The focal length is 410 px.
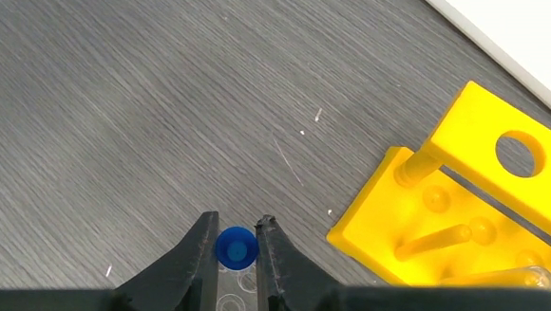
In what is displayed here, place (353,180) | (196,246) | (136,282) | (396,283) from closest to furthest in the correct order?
(136,282) < (196,246) < (396,283) < (353,180)

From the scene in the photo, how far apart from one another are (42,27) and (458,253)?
1.035 ft

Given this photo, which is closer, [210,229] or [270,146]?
[210,229]

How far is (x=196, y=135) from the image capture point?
0.883ft

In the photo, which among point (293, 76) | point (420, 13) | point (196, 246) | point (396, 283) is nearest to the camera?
point (196, 246)

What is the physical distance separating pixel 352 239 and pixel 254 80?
12.7 centimetres

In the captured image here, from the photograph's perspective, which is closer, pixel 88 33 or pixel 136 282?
pixel 136 282

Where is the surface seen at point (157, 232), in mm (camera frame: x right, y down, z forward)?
(-72, 47, 243)

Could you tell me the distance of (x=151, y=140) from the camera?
264 millimetres

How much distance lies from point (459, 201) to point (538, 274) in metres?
0.089

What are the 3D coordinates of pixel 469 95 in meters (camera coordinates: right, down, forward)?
(0.087, -0.027, 0.193)

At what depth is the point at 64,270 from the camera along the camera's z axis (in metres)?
0.229

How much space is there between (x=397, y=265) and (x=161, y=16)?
0.766ft

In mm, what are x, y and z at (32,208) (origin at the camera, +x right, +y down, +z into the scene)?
(-150, 32, 240)

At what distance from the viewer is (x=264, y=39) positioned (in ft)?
0.988

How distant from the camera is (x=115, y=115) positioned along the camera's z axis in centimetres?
26.8

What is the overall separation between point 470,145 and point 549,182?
35 mm

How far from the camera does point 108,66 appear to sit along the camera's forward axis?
0.920 ft

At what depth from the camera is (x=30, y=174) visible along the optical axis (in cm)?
24.7

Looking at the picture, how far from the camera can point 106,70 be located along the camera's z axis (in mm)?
279

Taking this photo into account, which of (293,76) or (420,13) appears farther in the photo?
(420,13)

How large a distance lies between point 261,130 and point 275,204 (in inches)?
2.02

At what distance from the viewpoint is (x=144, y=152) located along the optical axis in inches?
10.27
